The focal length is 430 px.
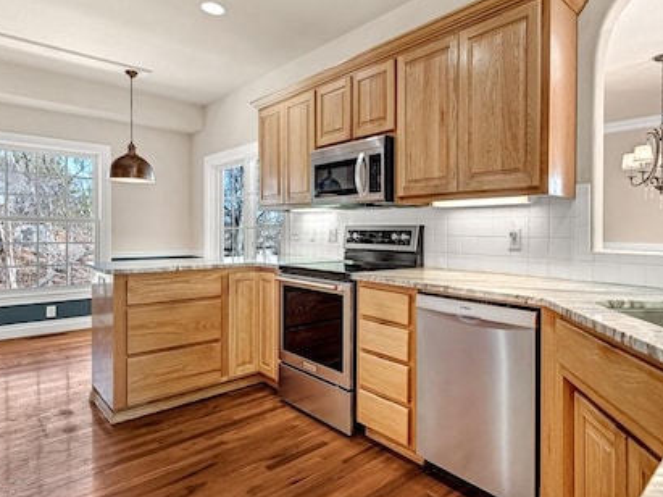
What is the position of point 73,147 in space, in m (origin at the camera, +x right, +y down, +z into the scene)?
(-2.81, -1.13, 5.20)

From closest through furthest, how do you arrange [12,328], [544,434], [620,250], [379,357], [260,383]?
1. [544,434]
2. [620,250]
3. [379,357]
4. [260,383]
5. [12,328]

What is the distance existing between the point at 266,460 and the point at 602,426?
1.62 metres

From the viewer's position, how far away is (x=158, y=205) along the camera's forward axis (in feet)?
18.8

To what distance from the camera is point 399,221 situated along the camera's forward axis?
2.94m

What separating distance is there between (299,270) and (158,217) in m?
3.55

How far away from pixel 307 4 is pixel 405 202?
5.37ft

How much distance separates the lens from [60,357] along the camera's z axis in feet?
13.8

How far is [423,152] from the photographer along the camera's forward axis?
231 centimetres

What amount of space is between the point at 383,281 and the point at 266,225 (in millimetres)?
2557

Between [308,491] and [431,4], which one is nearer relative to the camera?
[308,491]

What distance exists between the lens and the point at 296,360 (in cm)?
285

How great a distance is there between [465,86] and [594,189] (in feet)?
2.66

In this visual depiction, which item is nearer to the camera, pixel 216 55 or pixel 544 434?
pixel 544 434

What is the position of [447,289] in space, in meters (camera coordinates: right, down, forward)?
(0.52, 0.18, 1.85)

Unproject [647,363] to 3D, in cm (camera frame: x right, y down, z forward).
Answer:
(80, 29, 99)

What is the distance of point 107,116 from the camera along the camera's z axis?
517cm

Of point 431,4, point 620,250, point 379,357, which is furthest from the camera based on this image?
point 431,4

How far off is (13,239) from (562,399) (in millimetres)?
5420

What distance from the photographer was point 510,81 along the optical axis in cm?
188

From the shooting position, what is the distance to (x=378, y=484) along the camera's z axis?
1.99 meters

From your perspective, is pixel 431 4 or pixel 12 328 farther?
pixel 12 328

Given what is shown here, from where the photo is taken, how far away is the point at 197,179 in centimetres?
576
